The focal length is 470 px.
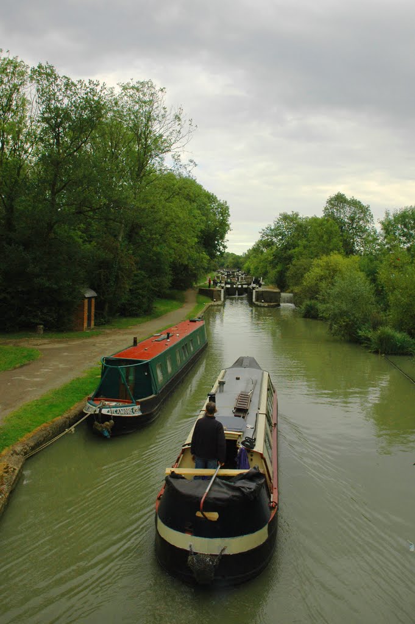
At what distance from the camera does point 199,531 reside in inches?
212

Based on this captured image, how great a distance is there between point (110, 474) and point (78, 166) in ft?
48.2

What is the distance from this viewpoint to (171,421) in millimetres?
11695

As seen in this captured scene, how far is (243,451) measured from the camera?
22.6 ft

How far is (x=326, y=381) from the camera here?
54.7 ft

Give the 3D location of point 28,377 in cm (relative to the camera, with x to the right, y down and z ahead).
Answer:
(-493, 180, 1302)

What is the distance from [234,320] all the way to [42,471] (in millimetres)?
27471

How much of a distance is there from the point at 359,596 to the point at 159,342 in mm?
10164

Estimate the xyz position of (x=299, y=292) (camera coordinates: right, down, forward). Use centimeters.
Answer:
(807, -174, 4147)

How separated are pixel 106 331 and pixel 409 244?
108 ft

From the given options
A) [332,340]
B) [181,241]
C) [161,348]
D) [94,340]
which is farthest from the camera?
[181,241]

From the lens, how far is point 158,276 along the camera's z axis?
32.4 meters

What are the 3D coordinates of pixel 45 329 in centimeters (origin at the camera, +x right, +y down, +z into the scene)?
(-718, 77, 2095)

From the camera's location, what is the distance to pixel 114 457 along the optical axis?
9.40 meters

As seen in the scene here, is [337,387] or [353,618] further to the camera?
[337,387]

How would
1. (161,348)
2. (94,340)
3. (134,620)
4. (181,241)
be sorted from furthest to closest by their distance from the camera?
(181,241)
(94,340)
(161,348)
(134,620)

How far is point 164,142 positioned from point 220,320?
43.3 ft

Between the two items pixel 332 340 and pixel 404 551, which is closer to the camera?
pixel 404 551

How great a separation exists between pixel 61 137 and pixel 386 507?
1872 cm

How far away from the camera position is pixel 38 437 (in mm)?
9258

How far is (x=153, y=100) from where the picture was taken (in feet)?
88.1

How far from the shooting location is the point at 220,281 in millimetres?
71688

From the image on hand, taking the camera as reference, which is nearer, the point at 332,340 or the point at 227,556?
the point at 227,556
